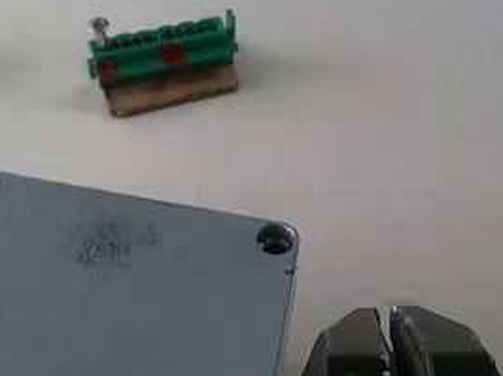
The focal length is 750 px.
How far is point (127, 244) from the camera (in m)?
0.15
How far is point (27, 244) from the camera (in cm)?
14.5
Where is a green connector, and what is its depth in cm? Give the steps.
Position in the image: (193, 44)
Endpoints: (91, 53), (236, 45)
Apparent span = sqrt((236 - 91)^2 + (53 - 45)^2) = 145 px
Actual span: about 4.6 cm
Depth = focal length * actual span / apparent span = 750 * 4.6 / 145 = 23.8 cm
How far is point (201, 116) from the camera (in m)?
0.24
